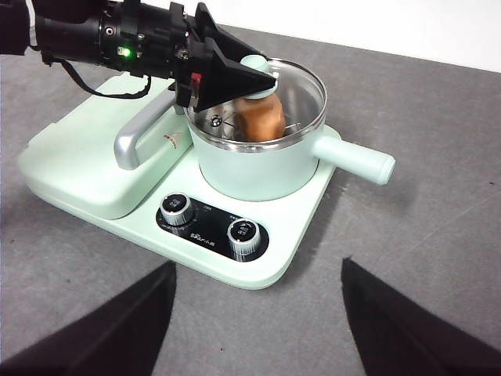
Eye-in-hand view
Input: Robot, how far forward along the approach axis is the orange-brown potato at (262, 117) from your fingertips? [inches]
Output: 11.0 in
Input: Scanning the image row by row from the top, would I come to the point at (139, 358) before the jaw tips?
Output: no
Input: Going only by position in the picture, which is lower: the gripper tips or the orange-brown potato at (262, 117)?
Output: the gripper tips
